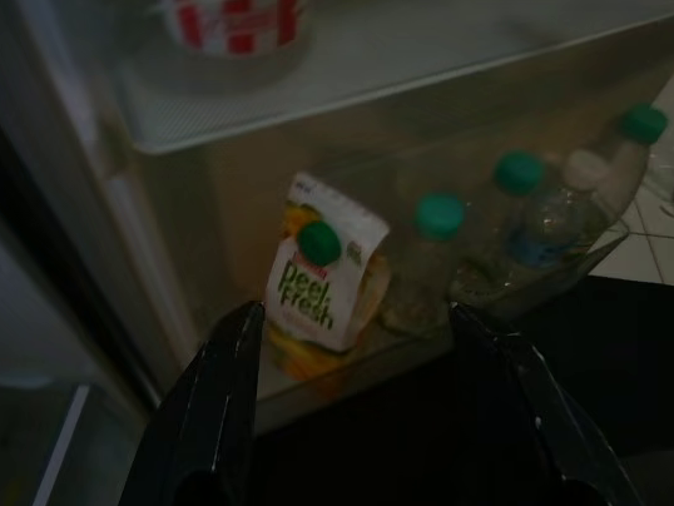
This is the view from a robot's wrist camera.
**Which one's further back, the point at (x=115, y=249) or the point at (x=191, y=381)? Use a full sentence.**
Between the point at (x=115, y=249) and the point at (x=191, y=381), the more distant from the lens is the point at (x=115, y=249).

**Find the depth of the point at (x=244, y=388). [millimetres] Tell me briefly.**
The scene depth at the point at (x=244, y=388) is 88 millimetres.

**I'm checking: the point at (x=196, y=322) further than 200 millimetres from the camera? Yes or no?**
Yes.

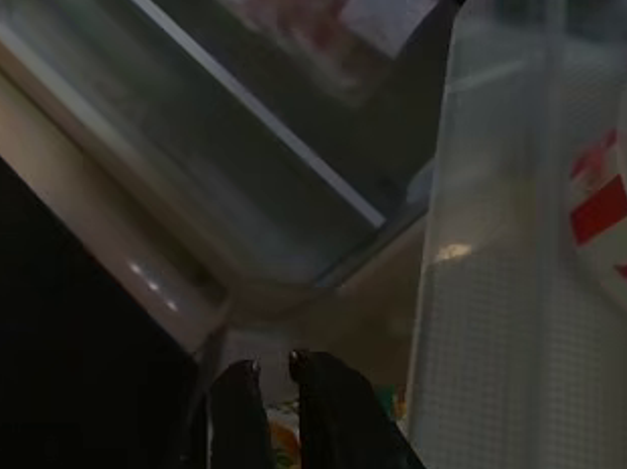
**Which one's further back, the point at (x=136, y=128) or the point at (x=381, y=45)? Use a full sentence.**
Between the point at (x=136, y=128) and the point at (x=381, y=45), the more distant from the lens is the point at (x=136, y=128).

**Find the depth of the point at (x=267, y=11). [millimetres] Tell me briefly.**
The scene depth at the point at (x=267, y=11) is 650 millimetres.

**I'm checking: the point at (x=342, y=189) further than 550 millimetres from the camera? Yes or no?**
Yes.

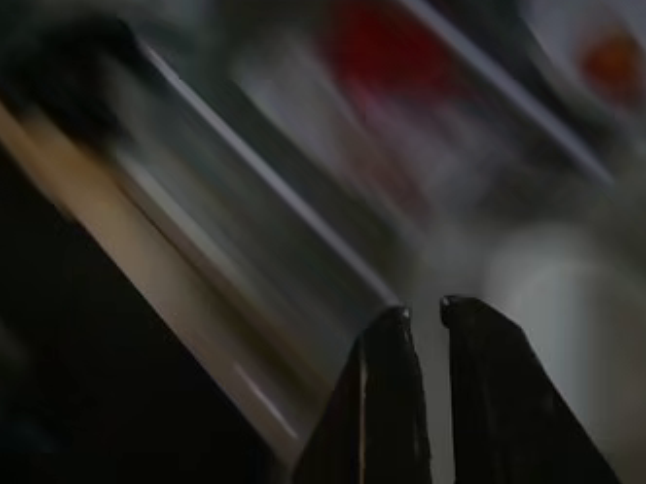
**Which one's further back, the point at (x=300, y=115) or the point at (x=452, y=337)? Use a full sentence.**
Between the point at (x=300, y=115) and the point at (x=452, y=337), the more distant from the lens is the point at (x=300, y=115).

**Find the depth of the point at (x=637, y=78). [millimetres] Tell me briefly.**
The scene depth at the point at (x=637, y=78) is 582 millimetres.

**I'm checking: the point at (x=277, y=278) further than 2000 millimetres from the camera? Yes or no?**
No.

